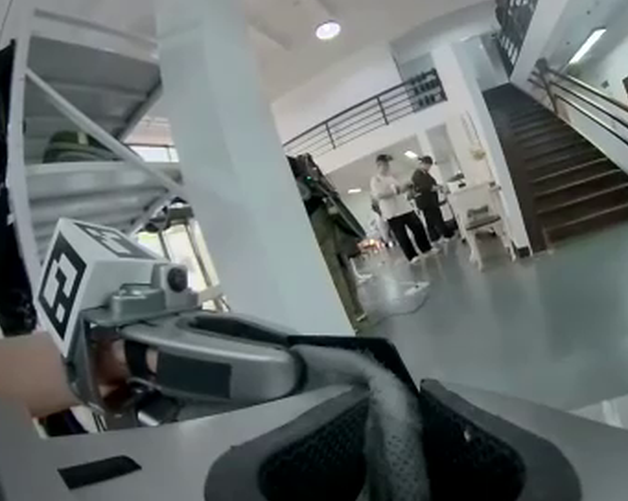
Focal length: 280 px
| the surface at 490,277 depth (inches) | 74.8 |
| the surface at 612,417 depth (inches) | 17.8 |
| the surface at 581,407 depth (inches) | 20.3 |
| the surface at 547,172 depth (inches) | 93.1 |
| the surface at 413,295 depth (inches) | 91.5 |
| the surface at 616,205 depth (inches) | 63.1 |
